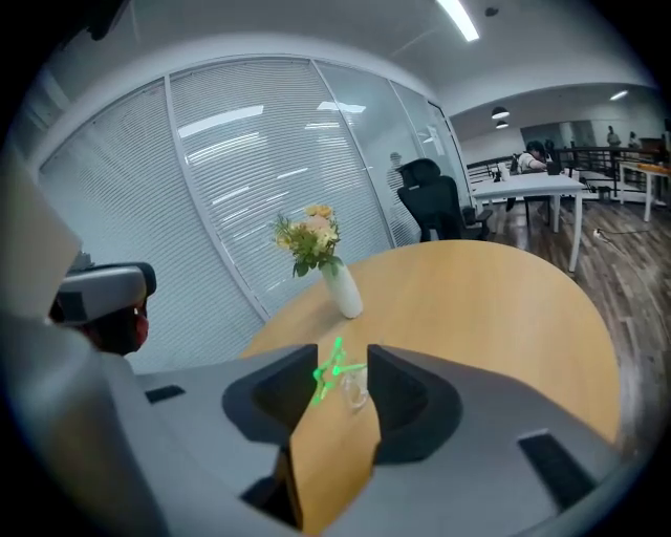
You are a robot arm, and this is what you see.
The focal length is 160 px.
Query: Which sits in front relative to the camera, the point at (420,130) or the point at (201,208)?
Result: The nearer one is the point at (201,208).
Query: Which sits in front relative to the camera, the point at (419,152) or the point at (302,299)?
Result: The nearer one is the point at (302,299).
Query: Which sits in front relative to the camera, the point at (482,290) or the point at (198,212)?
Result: The nearer one is the point at (482,290).
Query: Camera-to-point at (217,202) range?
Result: That's 24.7 in.
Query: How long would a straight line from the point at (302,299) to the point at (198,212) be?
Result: Roughly 26.2 in in a straight line.
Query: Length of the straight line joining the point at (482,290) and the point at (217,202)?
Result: roughly 41.7 in
